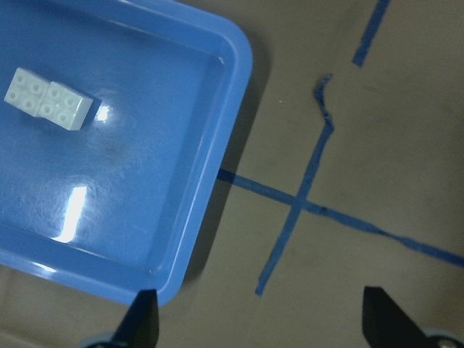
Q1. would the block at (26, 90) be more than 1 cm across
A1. Yes

